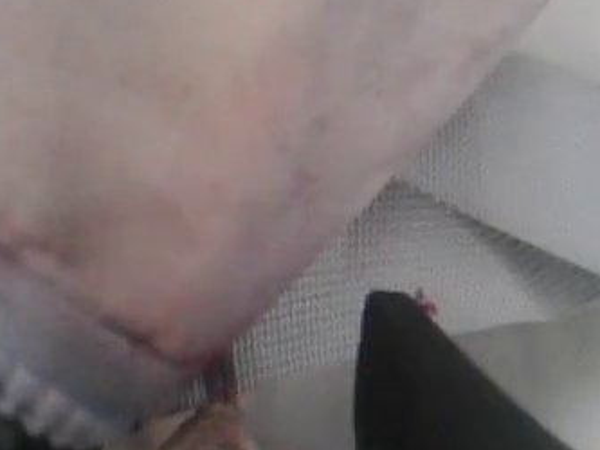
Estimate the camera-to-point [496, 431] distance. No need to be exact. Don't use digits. Nine centimetres
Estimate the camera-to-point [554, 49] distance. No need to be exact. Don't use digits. Seventeen centimetres
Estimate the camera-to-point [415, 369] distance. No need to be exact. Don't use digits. Ten centimetres
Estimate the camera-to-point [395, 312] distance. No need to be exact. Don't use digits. Eleven centimetres
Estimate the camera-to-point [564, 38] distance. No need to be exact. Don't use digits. Seventeen centimetres
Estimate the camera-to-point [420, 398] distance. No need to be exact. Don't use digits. Nine centimetres
